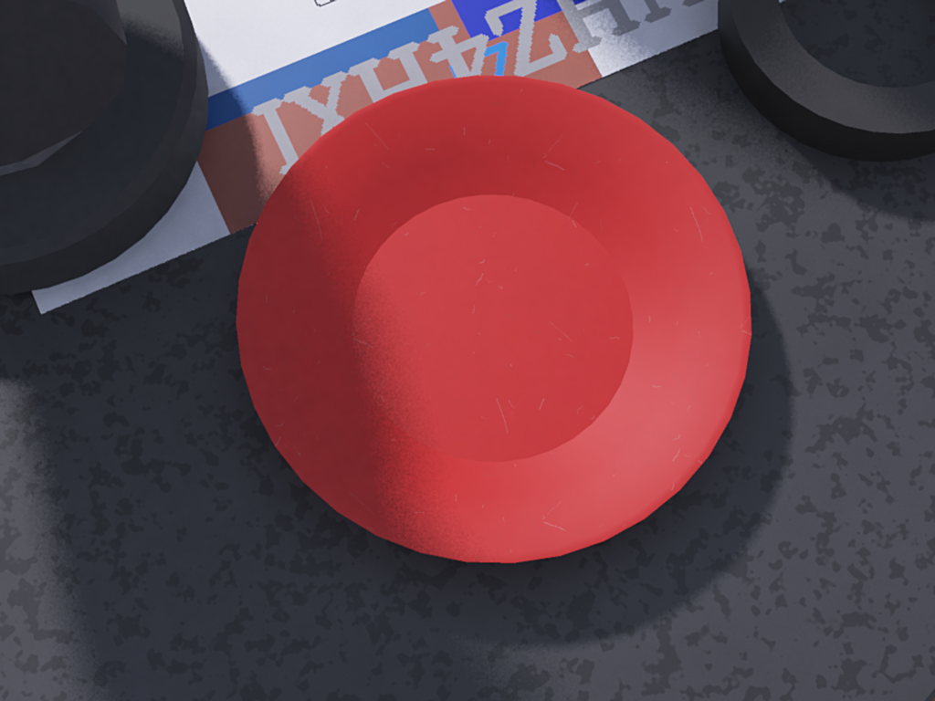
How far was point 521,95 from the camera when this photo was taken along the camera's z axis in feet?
1.832

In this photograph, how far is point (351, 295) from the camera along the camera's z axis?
1.813 feet

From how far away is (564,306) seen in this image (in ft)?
1.815

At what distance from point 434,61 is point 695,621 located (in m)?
0.219

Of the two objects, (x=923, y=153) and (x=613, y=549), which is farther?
(x=923, y=153)

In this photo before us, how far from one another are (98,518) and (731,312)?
0.723ft

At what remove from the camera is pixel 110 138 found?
1.757 ft

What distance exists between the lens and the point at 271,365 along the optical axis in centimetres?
53.0

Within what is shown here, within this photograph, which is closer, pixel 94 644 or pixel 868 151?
pixel 94 644

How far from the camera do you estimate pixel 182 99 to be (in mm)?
541

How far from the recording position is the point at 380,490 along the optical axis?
1.710 feet

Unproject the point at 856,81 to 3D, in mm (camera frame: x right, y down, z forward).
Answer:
(134, -93, 557)

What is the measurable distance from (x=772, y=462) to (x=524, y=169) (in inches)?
5.19

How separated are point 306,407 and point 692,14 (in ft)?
0.674

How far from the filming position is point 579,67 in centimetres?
58.4

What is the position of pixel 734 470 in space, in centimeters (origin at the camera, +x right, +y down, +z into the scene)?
(8.9, 4.0, 54.1)
